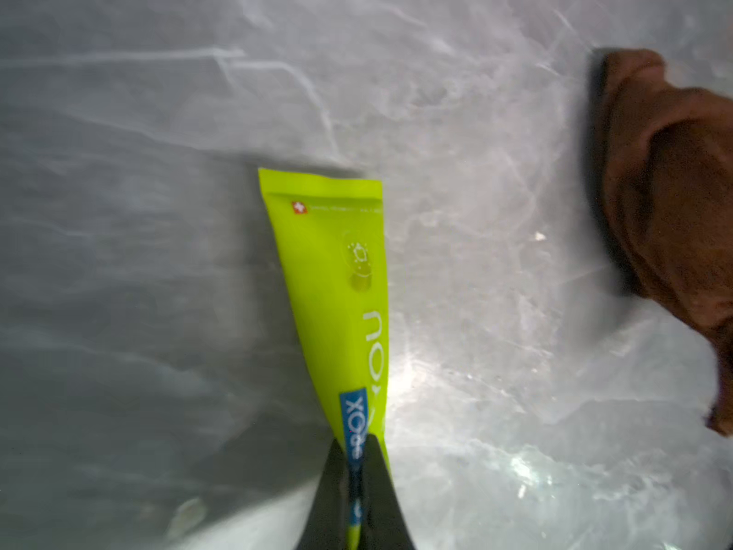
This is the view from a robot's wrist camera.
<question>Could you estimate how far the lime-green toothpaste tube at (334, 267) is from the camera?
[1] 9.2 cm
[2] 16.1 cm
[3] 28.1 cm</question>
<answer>1</answer>
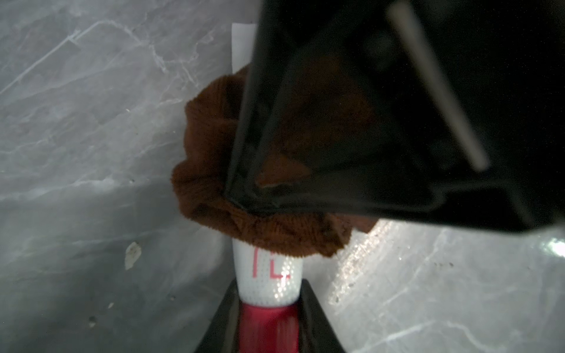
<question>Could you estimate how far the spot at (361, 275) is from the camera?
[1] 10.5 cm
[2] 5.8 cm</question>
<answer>1</answer>
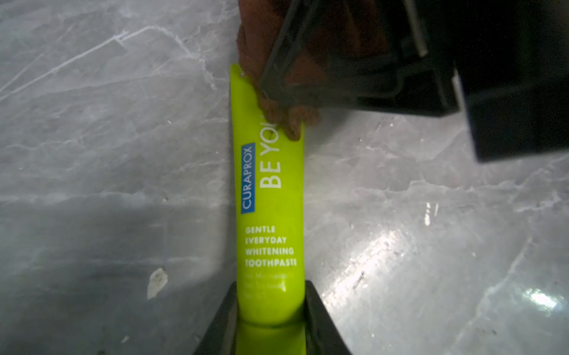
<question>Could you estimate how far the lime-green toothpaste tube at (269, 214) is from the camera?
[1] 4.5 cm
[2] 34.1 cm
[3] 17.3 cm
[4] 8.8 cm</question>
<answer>4</answer>
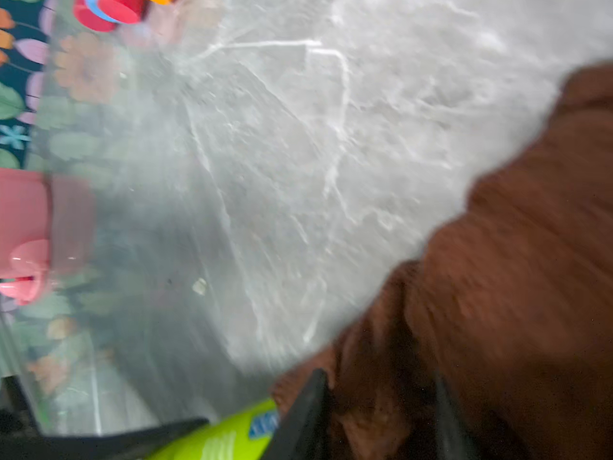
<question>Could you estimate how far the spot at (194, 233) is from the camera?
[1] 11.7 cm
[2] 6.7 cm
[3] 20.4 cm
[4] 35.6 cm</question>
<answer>3</answer>
